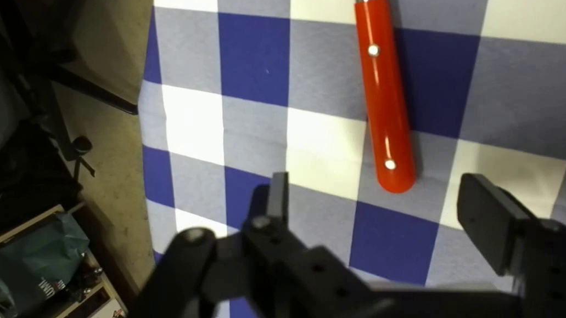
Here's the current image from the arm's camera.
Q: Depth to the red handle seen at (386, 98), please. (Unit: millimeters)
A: About 166 millimeters from the camera.
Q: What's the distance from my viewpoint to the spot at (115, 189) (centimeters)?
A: About 155.8 centimeters from the camera.
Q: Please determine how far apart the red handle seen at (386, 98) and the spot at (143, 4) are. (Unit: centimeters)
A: 115.6 centimeters
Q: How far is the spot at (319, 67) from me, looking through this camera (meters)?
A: That's 0.188 meters.
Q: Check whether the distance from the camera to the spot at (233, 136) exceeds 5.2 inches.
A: yes
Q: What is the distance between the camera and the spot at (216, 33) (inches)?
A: That's 8.2 inches.
